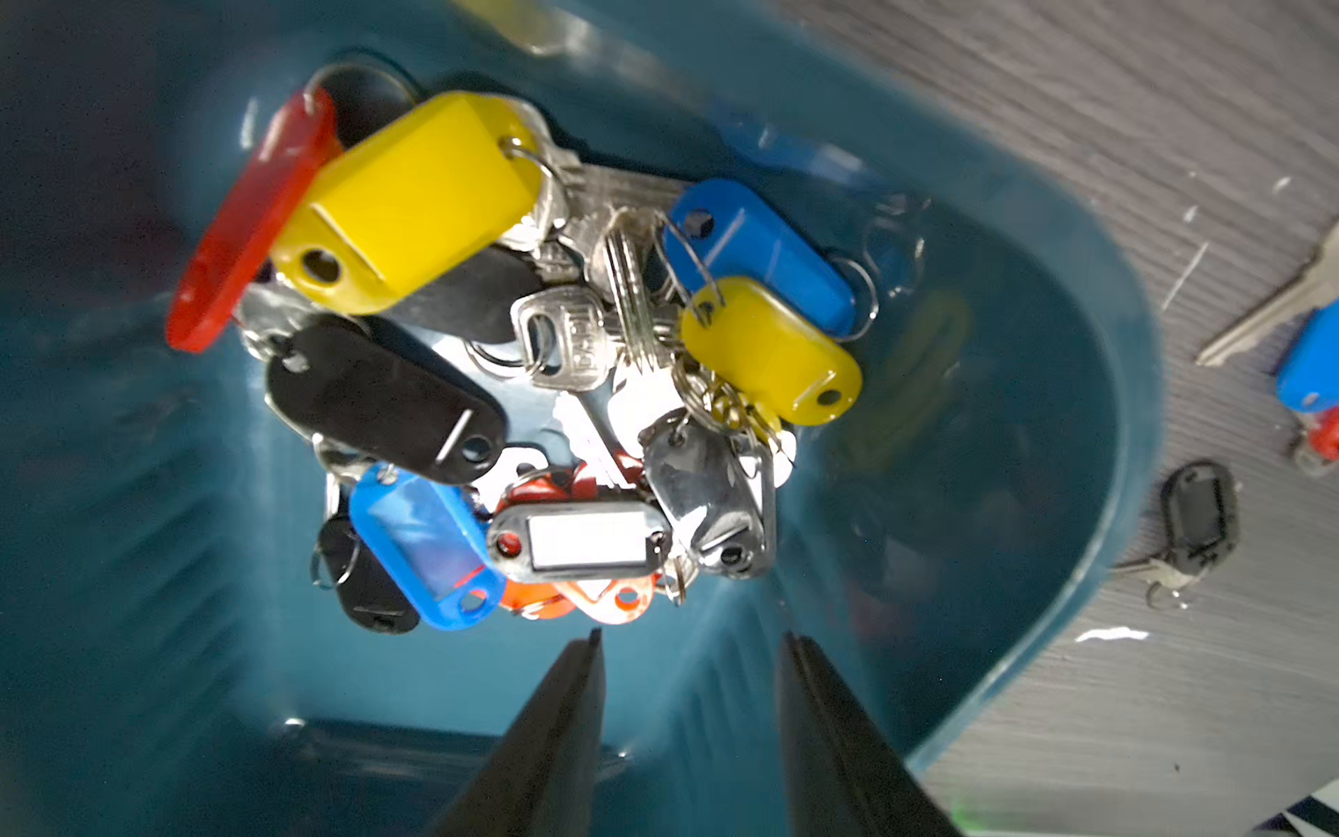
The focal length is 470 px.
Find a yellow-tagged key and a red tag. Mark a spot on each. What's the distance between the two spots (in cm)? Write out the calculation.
Yellow-tagged key: pixel (411, 201), depth ~ 8.1 cm
Red tag: pixel (300, 144), depth ~ 7.7 cm
Difference in the image plane ~ 1.8 cm
Depth difference = 8.1 - 7.7 = 0.4 cm
Distance = sqrt(difference in the image plane**2 + depth difference**2) = sqrt(1.8**2 + 0.4**2) = 1.8 cm
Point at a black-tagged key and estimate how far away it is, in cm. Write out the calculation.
Location: (346, 388)
Edge pixels: (361, 450), (409, 362)
Span in the image = sqrt((409 - 361)**2 + (450 - 362)**2) = 100 px
Actual span ~ 2.1 cm
Distance = focal length * actual span / span in the image = 470 * 2.1 / 100 = 9.9 cm
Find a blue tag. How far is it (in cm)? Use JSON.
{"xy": [425, 536], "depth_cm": 11.8}
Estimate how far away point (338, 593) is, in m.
0.13
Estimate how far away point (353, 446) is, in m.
0.10
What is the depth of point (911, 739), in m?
0.09
